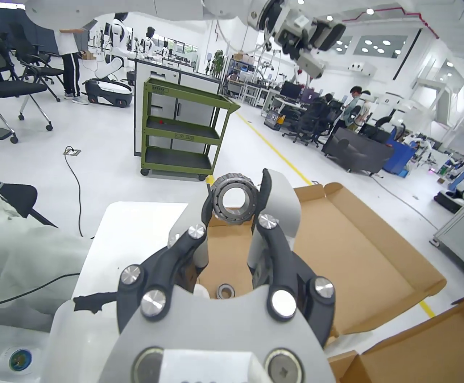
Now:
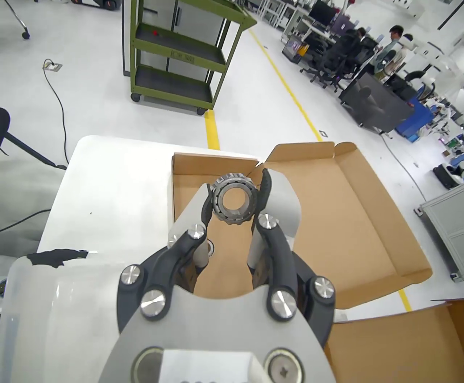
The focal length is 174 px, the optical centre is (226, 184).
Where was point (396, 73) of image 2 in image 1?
[366, 123]
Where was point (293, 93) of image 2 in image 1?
[281, 153]
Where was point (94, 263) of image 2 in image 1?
hidden
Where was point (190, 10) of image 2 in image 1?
[187, 104]
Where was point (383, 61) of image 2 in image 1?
[352, 116]
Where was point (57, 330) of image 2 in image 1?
out of view
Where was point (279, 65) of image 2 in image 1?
[263, 133]
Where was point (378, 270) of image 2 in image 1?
[396, 291]
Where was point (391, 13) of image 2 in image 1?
[349, 78]
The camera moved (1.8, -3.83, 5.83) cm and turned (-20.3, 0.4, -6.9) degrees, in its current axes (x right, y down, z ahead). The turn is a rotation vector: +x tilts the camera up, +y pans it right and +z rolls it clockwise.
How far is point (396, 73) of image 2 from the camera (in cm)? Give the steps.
Match in image 1: (366, 123)
Lens distortion: too large to triangulate
Depth by eye: about 211.7 cm
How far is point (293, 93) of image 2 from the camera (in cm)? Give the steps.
Match in image 1: (281, 153)
Lens distortion: small
Corrected for the turn = (281, 153) rotated by (20.3, -0.4, 6.9) degrees = (295, 91)
Disparity in x = 295 - 293 = 2 px, too small to triangulate
Depth by eye: about 230.8 cm
